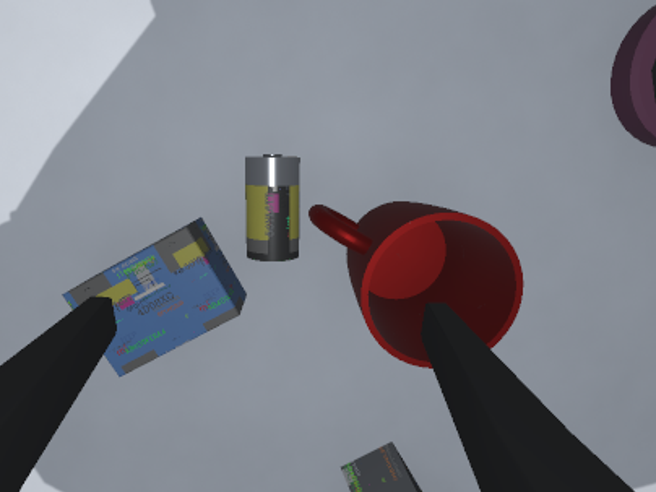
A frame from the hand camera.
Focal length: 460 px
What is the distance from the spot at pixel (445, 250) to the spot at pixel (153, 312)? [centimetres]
19
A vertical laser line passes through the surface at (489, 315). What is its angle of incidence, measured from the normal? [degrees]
90
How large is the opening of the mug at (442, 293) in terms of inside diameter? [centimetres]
7
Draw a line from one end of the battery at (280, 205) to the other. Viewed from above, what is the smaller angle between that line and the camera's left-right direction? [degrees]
89
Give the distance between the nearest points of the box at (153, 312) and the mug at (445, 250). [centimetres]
6
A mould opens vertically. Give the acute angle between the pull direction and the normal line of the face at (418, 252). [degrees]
0
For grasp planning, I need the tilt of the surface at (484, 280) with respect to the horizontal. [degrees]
89
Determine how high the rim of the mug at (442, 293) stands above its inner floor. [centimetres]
9
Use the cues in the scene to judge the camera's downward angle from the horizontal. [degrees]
78
